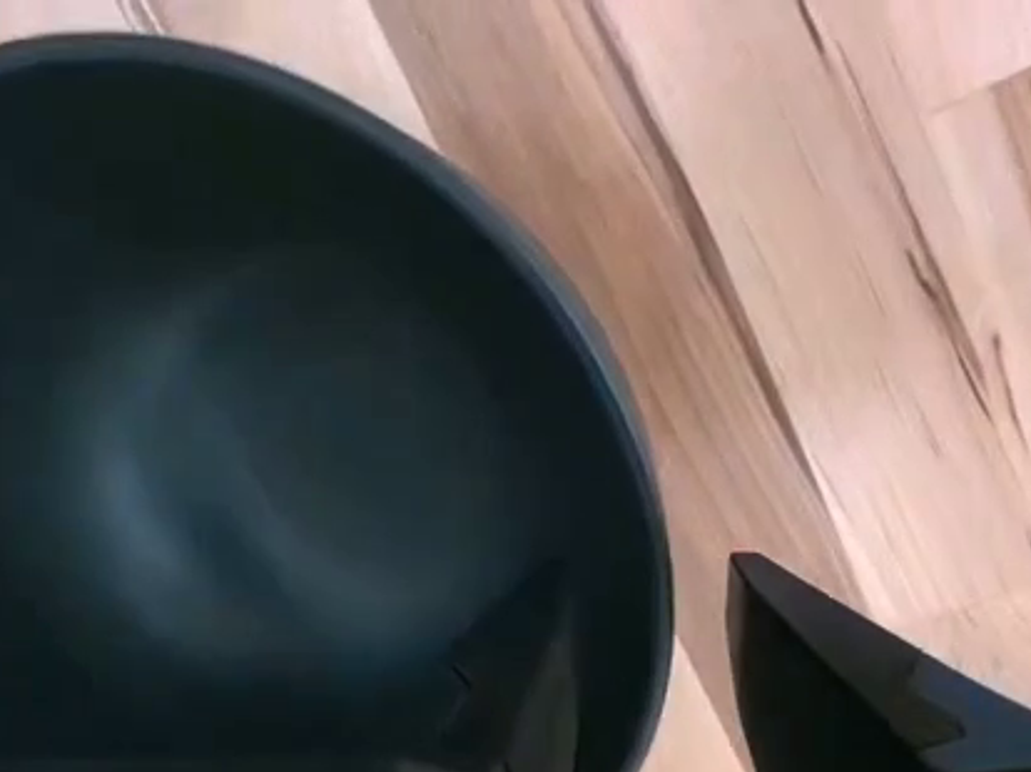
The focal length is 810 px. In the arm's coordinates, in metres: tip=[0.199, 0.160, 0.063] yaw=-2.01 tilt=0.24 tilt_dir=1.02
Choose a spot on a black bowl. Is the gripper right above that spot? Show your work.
Black bowl: pixel (207, 419)
Where the gripper would land: (716, 428)
Gap right in the picture ≈ -0.100 m
Gap up in the picture ≈ 0.005 m
Picture right, in the arm's axes = (cos(yaw), sin(yaw)) = (cos(-2.01), sin(-2.01)) = (-0.425, -0.905)
Picture up, in the arm's axes = (-sin(yaw), cos(yaw)) = (0.905, -0.425)
Move = gap right · picture right + gap up · picture up = -0.100 · (-0.425, -0.905) + 0.005 · (0.905, -0.425) = (0.047, 0.088) m
New position = tip + move = (0.199, 0.160) + (0.047, 0.088) = (0.246, 0.248) m
Length of the move = √(0.047² + 0.088²) = 0.100 m
Lined up (within 0.02 m)? 0.100 ≥ 0.02, so no
